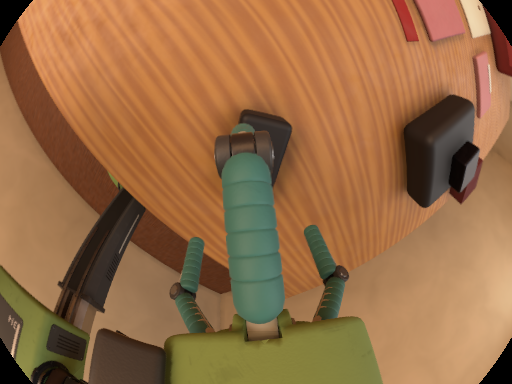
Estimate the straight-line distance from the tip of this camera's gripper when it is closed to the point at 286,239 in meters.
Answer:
0.26

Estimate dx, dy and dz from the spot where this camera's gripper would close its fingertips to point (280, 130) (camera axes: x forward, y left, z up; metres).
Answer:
(0.051, -0.030, 0.081)

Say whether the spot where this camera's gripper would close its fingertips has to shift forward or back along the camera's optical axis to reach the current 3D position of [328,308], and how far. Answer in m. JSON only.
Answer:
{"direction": "back", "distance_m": 0.053}

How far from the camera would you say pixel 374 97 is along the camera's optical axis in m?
0.20

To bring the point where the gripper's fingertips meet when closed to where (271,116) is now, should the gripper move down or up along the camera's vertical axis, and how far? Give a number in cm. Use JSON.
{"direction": "up", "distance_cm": 10.2}

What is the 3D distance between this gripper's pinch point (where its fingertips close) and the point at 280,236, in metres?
0.24

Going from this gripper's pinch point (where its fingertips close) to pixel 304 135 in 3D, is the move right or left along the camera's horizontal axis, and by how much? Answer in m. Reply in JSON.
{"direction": "right", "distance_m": 0.073}

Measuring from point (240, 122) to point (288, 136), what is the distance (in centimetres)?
5.5

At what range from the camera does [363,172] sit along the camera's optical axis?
11.13 inches

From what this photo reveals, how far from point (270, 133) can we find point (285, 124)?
0.02 meters

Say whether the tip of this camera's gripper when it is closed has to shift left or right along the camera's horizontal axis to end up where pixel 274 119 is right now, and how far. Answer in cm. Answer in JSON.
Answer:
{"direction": "right", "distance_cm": 2.4}

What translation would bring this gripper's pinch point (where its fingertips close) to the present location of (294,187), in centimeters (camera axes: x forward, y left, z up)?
(15.7, -6.7, 2.1)

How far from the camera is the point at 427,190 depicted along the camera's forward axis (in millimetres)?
229

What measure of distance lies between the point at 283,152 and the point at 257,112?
2.26 inches

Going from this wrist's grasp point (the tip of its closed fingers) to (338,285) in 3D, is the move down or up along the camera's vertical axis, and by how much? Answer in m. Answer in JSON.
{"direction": "down", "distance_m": 0.047}

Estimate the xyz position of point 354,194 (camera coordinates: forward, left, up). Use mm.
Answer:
(310, -193, -5)

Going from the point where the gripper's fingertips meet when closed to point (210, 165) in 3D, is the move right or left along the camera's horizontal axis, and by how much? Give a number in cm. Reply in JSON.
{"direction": "left", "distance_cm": 6.3}

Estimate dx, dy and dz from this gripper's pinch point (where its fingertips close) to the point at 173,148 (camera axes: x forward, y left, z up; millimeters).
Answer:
(100, 115, 77)

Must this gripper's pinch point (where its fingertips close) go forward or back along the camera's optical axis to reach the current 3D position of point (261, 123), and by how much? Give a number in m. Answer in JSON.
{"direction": "forward", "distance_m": 0.046}

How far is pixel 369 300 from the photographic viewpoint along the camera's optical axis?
107.9 cm
